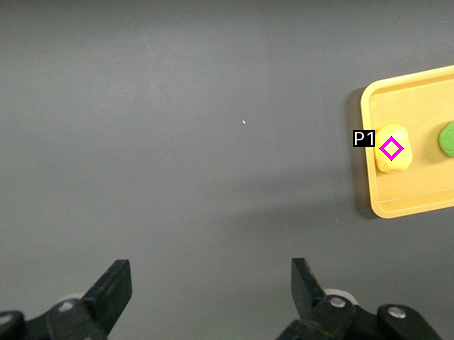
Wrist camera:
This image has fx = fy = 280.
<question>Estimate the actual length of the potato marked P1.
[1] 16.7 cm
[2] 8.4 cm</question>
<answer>2</answer>
